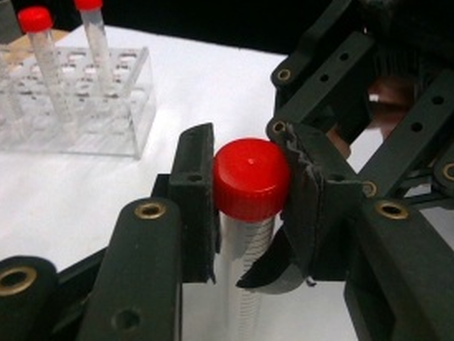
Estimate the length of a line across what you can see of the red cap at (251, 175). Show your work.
True span ≈ 2.0 cm
Opposite edges: (251, 139), (251, 220)
Span in pixels = 220 − 139 = 81 px
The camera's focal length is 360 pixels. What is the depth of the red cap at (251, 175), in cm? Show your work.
Distance = focal length × true span / span in pixels = 360 × 2.0 / 81 = 8.9 cm
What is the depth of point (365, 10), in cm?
12.7
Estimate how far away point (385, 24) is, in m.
0.123
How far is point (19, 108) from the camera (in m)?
0.312
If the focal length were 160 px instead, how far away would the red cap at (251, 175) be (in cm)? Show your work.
Distance = focal length × true span / span in pixels = 160 × 2.0 / 81 = 4.0 cm
